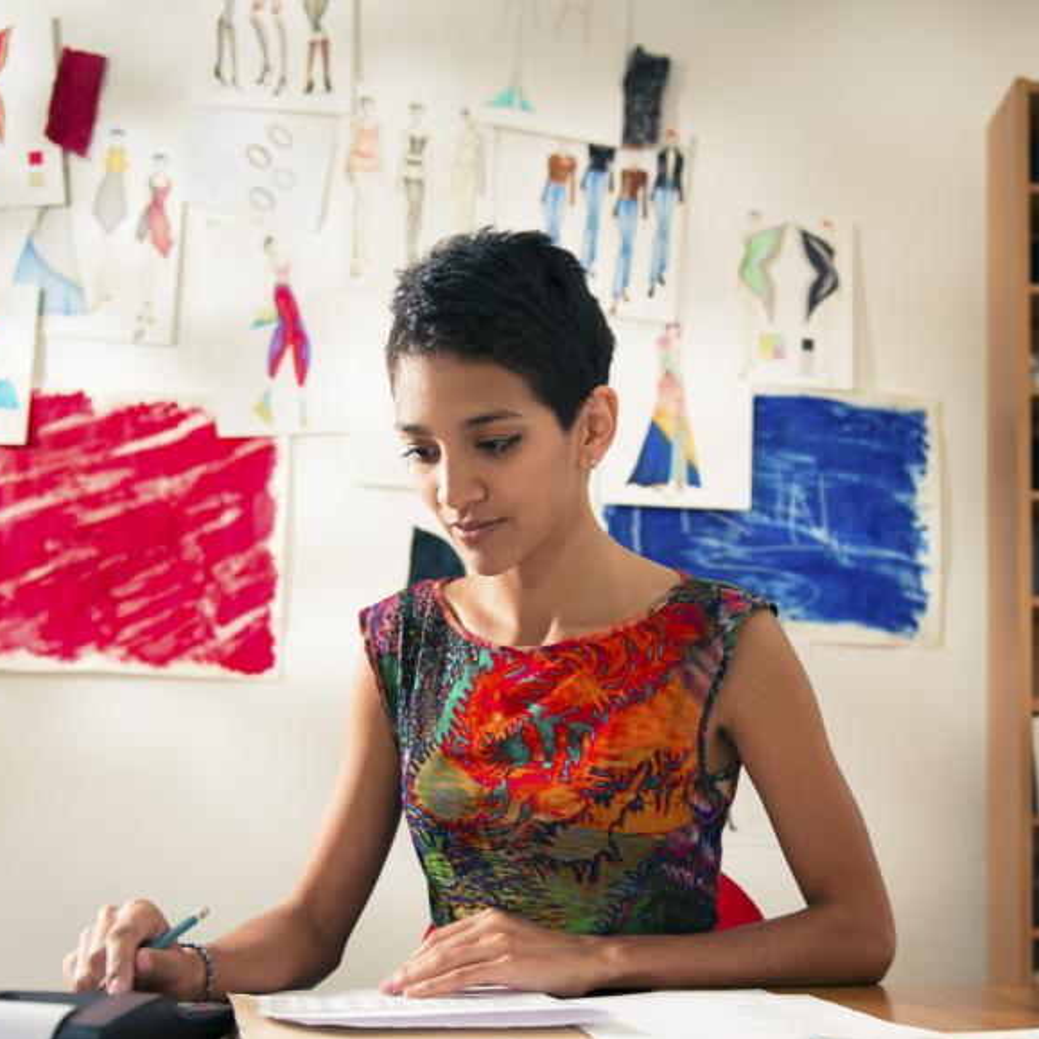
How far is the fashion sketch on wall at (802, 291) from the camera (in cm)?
315.8
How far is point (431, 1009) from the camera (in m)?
0.928
